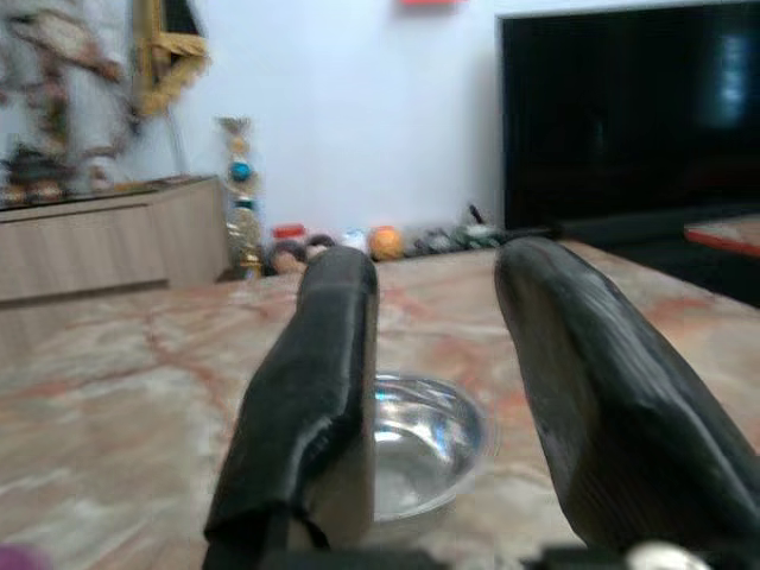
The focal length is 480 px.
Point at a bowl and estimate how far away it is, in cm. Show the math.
Pixel: (431, 428)
Endpoints: (431, 379), (431, 511)
Size in the image = 511 - 379 = 132 px
Real size: about 8.4 cm
Distance from the camera = focal length * real size / size in the image = 480 * 8.4 / 132 = 30.5 cm
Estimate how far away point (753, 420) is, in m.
0.358
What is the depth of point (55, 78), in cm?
112.3
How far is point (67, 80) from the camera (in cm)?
113.0
